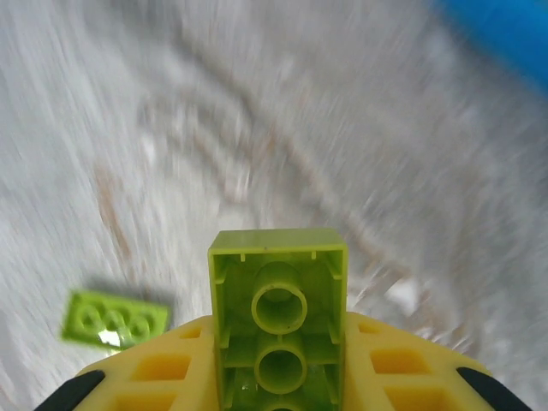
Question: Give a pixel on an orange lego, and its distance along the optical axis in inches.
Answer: I can't answer that: there isn't an orange lego in the photo.

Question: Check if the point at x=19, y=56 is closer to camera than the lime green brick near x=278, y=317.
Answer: No

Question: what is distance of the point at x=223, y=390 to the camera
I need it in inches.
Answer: Estimated at 2.4 inches.

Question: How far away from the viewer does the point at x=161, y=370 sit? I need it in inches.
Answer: 2.7 inches from the camera.

